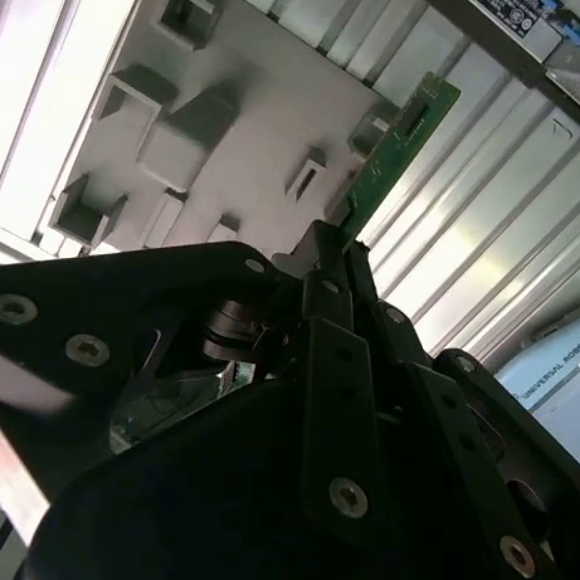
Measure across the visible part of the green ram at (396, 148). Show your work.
Actual size ~ 5.4 cm
Edges: (339, 227), (446, 81)
Size in the image = sqrt((446 - 339)**2 + (227 - 81)**2) = 181 px
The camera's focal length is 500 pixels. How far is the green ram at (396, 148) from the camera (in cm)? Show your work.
Depth = focal length * actual size / size in the image = 500 * 5.4 / 181 = 14.9 cm
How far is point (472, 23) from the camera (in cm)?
32.0
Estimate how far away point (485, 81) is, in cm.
35.3
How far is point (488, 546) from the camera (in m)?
0.064
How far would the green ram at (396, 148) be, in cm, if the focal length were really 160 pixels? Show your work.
Depth = focal length * actual size / size in the image = 160 * 5.4 / 181 = 4.8 cm
